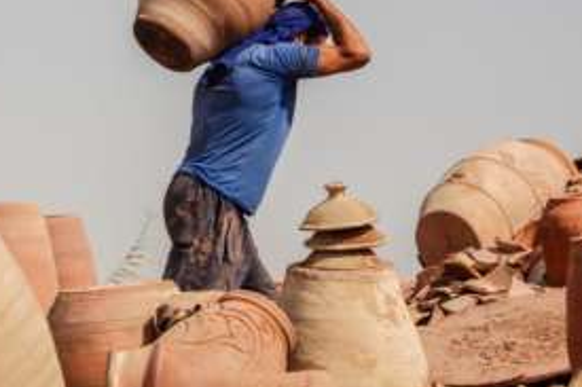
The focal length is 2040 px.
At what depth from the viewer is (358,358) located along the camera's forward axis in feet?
21.7

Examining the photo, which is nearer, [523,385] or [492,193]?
[523,385]

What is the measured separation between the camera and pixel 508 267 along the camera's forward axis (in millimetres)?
10097

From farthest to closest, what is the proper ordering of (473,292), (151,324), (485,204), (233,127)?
(485,204), (473,292), (233,127), (151,324)

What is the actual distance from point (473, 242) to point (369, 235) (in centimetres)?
505

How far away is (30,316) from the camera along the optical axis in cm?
336

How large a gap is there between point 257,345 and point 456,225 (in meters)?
5.74

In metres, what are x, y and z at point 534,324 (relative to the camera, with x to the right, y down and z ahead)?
(1.04, 0.56, 8.78)

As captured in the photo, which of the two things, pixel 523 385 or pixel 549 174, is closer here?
pixel 523 385

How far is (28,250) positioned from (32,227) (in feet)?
0.36

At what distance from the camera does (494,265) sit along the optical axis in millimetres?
10314

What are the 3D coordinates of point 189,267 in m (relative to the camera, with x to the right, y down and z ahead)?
(-0.39, 0.28, 7.79)

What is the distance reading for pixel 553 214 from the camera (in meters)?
9.65

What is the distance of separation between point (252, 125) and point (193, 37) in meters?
0.44

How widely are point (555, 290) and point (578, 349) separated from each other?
2.38 meters

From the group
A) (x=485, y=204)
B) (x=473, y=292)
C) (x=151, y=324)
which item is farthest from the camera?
(x=485, y=204)

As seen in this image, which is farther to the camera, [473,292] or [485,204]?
[485,204]

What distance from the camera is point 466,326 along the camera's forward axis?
29.3 ft

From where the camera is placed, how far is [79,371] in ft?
21.6

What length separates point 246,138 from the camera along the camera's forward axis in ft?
25.6

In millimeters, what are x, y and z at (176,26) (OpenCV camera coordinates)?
(-444, -650, 7911)

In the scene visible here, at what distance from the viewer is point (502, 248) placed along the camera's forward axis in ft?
36.8

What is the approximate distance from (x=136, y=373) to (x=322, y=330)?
118cm
